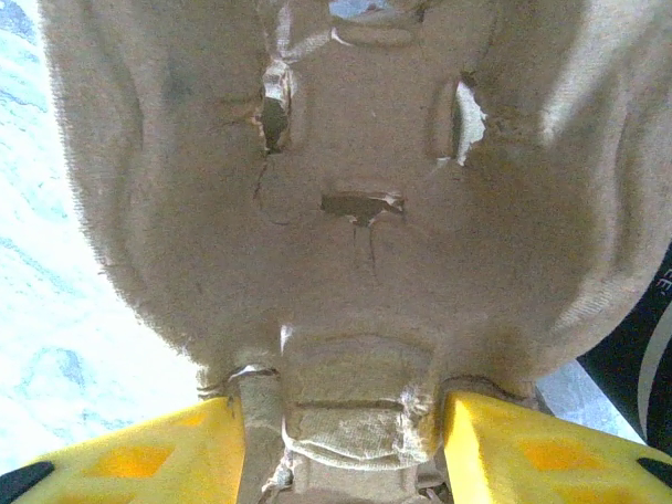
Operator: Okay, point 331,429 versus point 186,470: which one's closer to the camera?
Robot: Point 186,470
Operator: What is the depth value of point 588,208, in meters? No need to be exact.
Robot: 0.08 metres
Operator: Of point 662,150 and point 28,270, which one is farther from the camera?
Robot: Point 28,270
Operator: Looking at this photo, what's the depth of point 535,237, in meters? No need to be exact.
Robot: 0.09 metres
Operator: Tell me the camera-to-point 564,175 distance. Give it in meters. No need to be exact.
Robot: 0.08 metres
